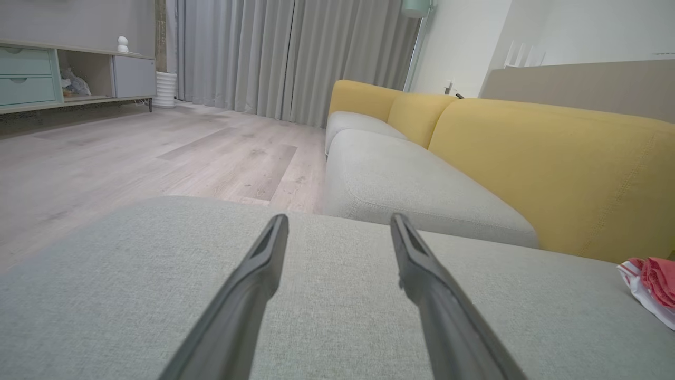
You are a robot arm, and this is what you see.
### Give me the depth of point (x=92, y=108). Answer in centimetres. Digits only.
212.3

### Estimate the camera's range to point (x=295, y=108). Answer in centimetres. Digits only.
351.2

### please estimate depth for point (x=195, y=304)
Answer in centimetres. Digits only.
21.7

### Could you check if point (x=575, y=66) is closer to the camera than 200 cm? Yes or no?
Yes.

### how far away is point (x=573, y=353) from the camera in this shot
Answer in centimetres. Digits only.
23.6

